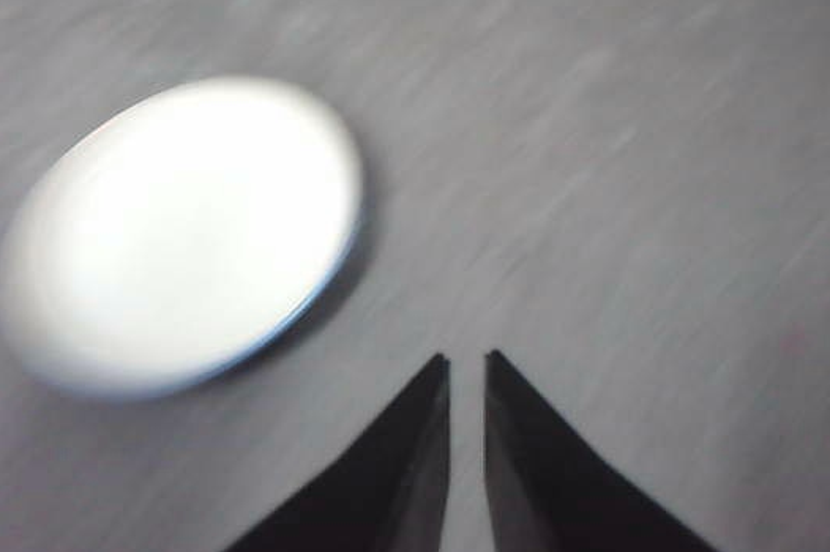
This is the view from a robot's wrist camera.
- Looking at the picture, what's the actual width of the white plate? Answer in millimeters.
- Approx. 252 mm
